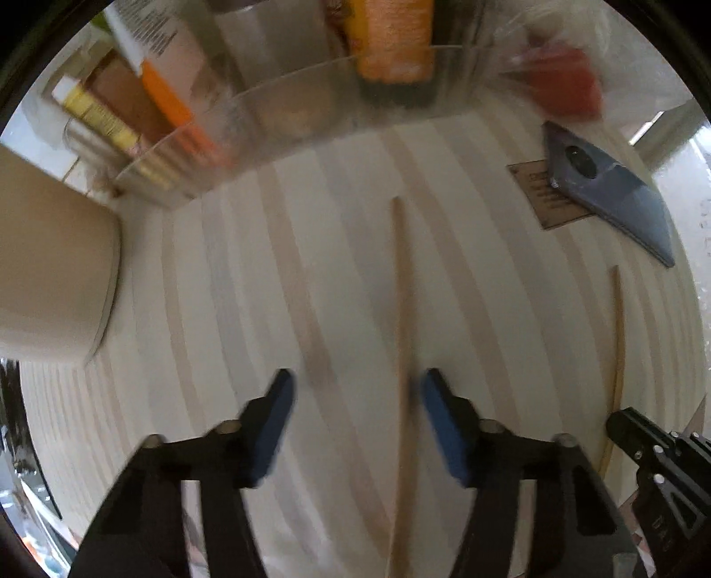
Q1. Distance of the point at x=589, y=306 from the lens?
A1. 0.134 m.

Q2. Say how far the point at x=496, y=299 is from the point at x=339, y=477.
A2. 0.134 m.

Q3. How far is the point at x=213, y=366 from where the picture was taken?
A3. 0.147 m.

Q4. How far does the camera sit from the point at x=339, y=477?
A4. 0.129 m.

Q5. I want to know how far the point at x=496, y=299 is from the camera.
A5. 0.143 m.

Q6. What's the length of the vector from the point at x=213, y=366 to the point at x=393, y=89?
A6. 0.216 m.

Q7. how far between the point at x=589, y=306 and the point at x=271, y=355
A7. 0.205 m.

